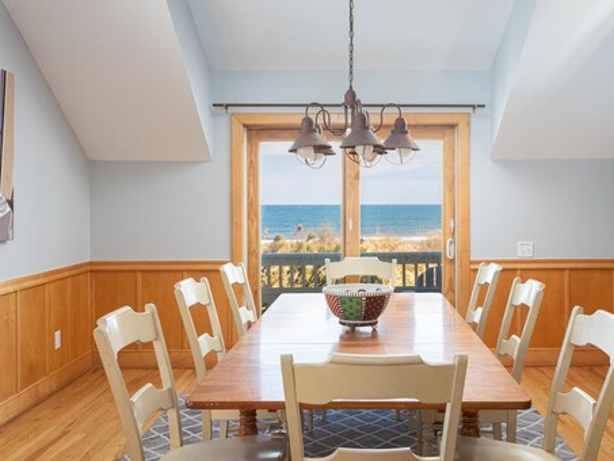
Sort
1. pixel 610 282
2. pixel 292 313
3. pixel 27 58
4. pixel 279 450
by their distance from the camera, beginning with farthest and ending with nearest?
pixel 610 282 > pixel 27 58 > pixel 292 313 > pixel 279 450

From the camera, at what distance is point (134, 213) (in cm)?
494

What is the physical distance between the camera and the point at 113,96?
171 inches

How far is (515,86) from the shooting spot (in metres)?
4.11

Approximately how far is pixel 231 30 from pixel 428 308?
250 centimetres

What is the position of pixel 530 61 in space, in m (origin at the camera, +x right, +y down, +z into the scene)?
(1.43, -1.08, 3.90)

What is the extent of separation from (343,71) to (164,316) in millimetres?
2330

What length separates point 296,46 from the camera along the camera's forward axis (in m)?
4.61

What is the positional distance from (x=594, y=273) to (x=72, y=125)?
4.04 meters

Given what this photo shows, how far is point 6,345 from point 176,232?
1517 millimetres

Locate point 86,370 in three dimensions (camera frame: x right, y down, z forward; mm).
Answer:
(-1640, 1043, 4853)

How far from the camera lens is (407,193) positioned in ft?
16.4

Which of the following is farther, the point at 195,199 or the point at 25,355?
the point at 195,199

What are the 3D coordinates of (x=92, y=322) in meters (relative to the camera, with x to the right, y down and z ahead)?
(-1.64, 0.70, 4.99)

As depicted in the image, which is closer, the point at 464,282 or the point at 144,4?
the point at 144,4

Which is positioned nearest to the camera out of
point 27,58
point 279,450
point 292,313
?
point 279,450

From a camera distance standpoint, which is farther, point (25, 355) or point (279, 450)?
point (25, 355)

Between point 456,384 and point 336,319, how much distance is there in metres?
1.53

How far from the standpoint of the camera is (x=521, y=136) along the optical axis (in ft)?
14.9

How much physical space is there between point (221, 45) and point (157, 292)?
6.33ft

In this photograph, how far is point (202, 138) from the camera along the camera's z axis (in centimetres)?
467

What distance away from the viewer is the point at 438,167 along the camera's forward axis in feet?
16.3

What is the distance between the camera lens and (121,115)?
4.49 m
